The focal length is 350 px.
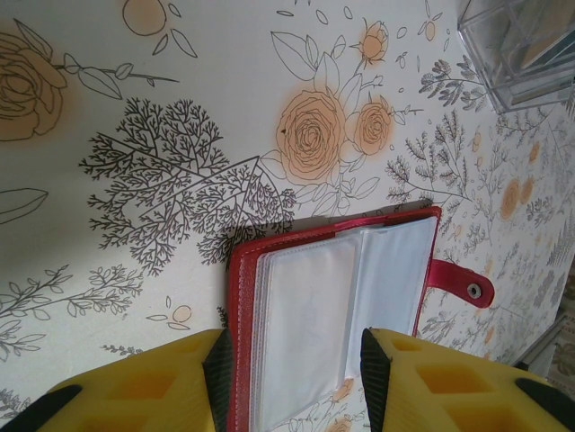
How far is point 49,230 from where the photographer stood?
100 mm

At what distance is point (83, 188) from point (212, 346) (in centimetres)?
6.3

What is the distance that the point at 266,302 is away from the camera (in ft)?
0.485

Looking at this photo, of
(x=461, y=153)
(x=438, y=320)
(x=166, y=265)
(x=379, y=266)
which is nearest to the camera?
(x=166, y=265)

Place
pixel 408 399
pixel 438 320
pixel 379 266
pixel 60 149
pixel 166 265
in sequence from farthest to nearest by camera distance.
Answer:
pixel 438 320 > pixel 379 266 > pixel 166 265 > pixel 60 149 > pixel 408 399

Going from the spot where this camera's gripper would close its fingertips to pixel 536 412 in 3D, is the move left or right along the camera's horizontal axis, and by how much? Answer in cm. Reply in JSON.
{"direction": "right", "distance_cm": 3.6}

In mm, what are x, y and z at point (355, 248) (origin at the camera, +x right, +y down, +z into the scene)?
(33, 16, 177)

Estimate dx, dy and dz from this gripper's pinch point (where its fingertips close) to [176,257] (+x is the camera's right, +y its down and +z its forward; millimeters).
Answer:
(-43, -19, 34)

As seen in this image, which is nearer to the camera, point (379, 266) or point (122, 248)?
point (122, 248)

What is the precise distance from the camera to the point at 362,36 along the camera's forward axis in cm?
15.8

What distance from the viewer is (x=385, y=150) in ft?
0.621

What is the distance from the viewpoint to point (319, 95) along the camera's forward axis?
0.151m

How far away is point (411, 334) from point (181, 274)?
0.608 ft

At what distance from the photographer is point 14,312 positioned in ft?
0.328

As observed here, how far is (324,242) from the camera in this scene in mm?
162

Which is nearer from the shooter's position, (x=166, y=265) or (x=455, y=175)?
(x=166, y=265)

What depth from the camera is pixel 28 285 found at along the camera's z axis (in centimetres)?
10.0

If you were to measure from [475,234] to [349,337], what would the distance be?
16.8 cm

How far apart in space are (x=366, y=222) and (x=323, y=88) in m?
0.074

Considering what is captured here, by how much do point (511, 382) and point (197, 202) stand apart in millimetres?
104

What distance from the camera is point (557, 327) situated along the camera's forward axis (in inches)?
24.97

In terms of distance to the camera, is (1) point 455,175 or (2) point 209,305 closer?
(2) point 209,305

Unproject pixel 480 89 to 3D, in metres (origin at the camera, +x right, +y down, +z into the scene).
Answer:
(0.130, -0.087, 0.238)

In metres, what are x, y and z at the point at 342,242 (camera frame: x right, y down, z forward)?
(0.025, 0.013, 0.170)

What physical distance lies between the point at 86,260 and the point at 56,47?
0.199ft

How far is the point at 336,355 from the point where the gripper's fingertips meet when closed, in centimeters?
10.9

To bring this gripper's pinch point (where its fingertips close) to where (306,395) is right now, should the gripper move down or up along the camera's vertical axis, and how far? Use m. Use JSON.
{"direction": "down", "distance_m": 0.061}
